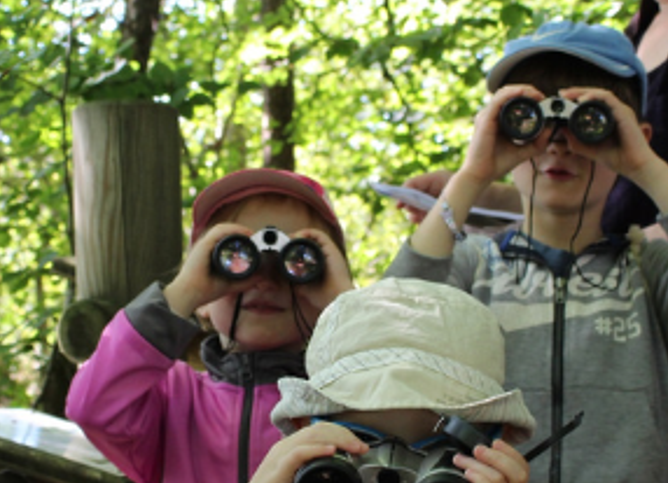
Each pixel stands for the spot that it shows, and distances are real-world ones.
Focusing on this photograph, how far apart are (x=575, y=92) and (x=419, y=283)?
1.64 feet

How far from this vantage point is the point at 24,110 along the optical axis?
3456mm

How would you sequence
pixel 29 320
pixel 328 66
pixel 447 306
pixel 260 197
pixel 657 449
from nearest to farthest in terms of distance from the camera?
pixel 447 306 < pixel 657 449 < pixel 260 197 < pixel 29 320 < pixel 328 66

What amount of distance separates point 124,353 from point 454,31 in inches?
91.7

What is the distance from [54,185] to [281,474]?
4090mm

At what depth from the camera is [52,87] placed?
3.62m

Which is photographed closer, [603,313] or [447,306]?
[447,306]

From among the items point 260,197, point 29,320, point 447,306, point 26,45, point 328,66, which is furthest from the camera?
point 328,66

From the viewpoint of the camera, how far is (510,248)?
6.98ft

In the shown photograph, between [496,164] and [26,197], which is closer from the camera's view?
[496,164]

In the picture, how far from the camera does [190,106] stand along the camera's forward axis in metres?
3.09

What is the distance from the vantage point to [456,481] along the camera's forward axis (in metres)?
1.39

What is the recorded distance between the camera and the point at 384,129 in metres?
5.27

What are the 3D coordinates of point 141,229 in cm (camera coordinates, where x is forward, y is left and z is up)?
(274, 43, 3)

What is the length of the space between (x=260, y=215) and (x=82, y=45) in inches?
58.3

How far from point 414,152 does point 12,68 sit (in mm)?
2226

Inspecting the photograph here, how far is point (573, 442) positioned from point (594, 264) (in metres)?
0.32

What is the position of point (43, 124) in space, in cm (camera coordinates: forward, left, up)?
(403, 96, 39)

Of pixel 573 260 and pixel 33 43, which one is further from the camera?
pixel 33 43

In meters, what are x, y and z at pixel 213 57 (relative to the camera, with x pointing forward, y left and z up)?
(6.12, 0.61, 0.93)

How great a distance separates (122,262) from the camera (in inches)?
108

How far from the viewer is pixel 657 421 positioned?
196cm

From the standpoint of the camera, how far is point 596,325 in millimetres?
2001
